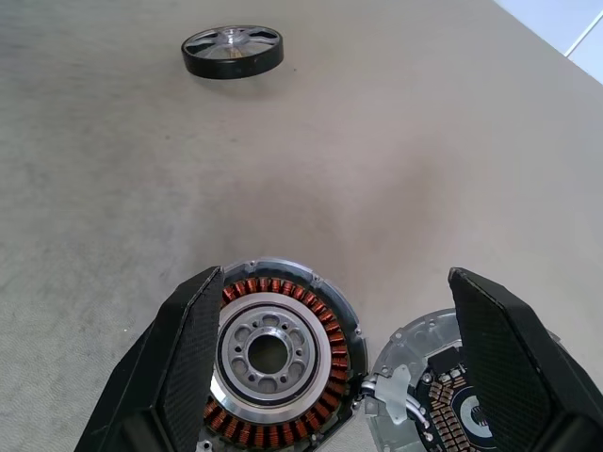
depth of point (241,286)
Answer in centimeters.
17.8 cm, roughly.
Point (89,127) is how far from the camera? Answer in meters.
Estimated at 0.253 m.
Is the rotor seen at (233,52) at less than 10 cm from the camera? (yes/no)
No.
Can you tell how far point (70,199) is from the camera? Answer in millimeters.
Roughly 216 mm.
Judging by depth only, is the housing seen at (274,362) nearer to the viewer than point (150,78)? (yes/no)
Yes.
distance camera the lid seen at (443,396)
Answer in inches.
It's 5.9 in away.
